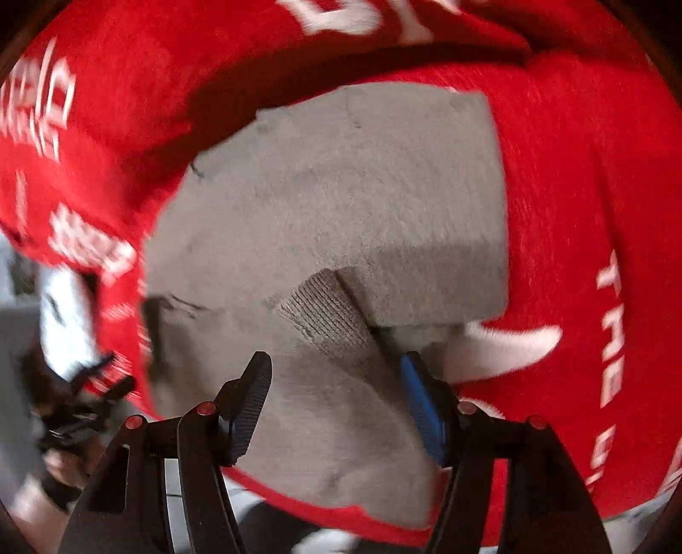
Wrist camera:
Please determine how far apart the spot at (531, 327) and the spot at (448, 121) are. Use m. Digits only.
0.148
depth of the spot at (531, 327)
Use m. Digits only.
0.133
farther from camera: the spot at (122, 281) than the spot at (448, 121)? (Y/N)
Y.
Give me the range from the camera to the spot at (119, 364). Use m. Digits only.
0.545
Tell me which of the spot at (529, 156) and the spot at (371, 111) is more distant from the lens.
spot at (371, 111)
Along the viewing direction, how far away is the spot at (489, 219)? Use m. Digits only.
0.135
